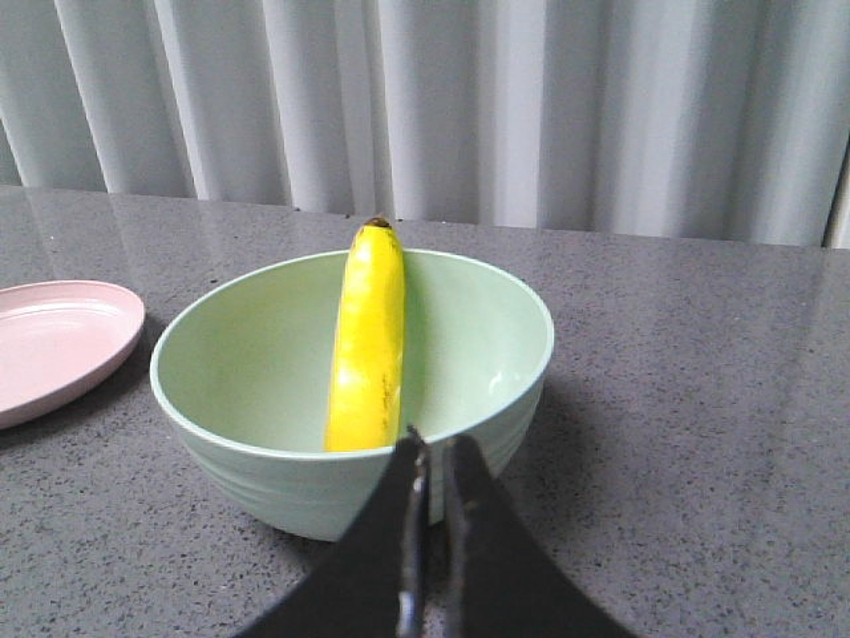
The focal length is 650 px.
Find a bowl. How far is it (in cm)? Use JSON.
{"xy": [241, 364], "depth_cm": 37.1}
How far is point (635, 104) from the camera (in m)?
0.623
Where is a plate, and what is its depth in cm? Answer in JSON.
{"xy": [69, 332], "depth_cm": 52.4}
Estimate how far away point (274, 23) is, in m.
0.690
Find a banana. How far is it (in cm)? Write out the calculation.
Position in the image: (364, 398)
Edge pixels: (336, 333), (403, 338)
Span in the image = √((403 − 336)² + (338 − 333)²) = 67 px
Actual span ≈ 3.9 cm
Depth = focal length × actual span / span in the image = 650 × 3.9 / 67 = 37.8 cm
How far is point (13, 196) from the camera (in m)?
0.889
